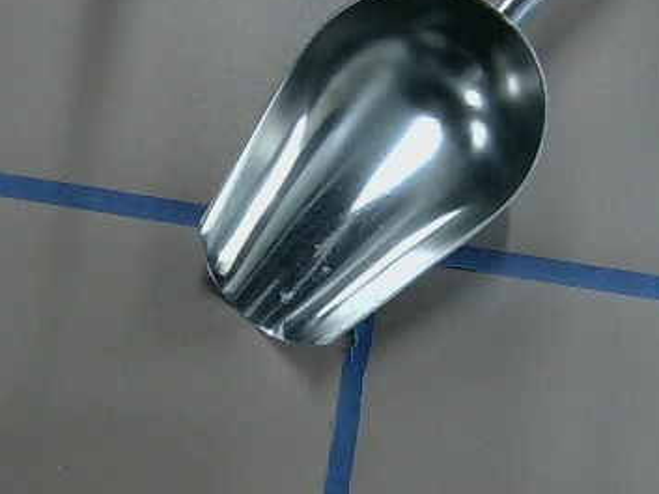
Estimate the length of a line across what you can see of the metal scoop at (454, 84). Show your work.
Actual span ≈ 8.9 cm
Opposite edges: (342, 10), (540, 141)
Span in the image = √((540 - 342)² + (141 - 10)²) = 237 px
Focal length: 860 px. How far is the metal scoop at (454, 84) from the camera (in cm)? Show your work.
Depth = focal length × actual span / span in the image = 860 × 8.9 / 237 = 32.3 cm
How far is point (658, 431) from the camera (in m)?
0.348
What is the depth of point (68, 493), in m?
0.349
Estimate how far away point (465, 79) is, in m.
0.333
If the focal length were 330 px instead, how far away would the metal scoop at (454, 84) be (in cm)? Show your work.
Depth = focal length × actual span / span in the image = 330 × 8.9 / 237 = 12.4 cm
